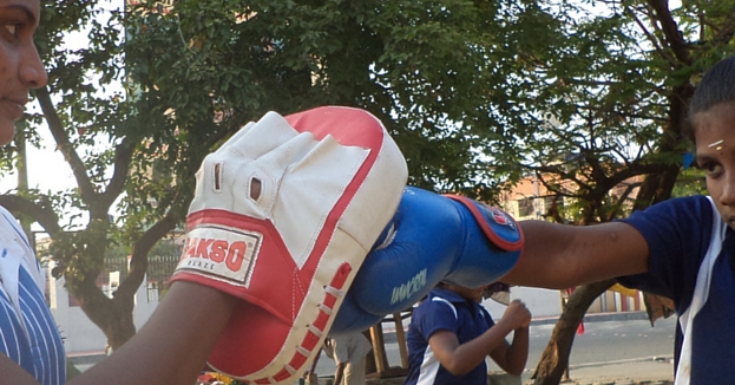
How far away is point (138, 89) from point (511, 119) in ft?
11.0

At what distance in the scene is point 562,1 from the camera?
30.5 feet

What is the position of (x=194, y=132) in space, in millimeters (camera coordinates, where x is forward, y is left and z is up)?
(7855, 1328, 456)

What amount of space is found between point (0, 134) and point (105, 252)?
25.3 ft

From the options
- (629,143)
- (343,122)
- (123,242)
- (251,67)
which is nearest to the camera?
(343,122)

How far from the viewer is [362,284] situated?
1.29m

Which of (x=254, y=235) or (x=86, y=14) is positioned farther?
(x=86, y=14)

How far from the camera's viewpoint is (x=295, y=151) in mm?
1252

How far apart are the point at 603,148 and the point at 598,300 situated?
2829 cm

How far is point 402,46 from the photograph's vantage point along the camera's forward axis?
7.43 metres

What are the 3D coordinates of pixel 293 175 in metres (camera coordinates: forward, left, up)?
(1.22, 0.09, 0.02)

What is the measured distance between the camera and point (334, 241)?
120cm

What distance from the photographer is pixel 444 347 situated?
14.3ft

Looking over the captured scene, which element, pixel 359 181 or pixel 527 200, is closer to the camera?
pixel 359 181

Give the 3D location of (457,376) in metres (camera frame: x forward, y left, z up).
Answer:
(4.33, -0.37, -0.77)

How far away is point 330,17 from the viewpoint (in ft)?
24.5

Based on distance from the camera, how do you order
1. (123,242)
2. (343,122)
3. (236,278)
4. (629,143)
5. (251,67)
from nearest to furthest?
(236,278)
(343,122)
(251,67)
(123,242)
(629,143)

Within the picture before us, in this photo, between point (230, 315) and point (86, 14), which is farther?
point (86, 14)

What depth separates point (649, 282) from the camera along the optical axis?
6.11ft

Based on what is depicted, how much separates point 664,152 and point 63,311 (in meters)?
16.9

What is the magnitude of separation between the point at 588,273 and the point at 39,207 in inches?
294

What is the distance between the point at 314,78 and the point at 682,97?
13.0 feet

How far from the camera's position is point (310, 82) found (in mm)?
7836
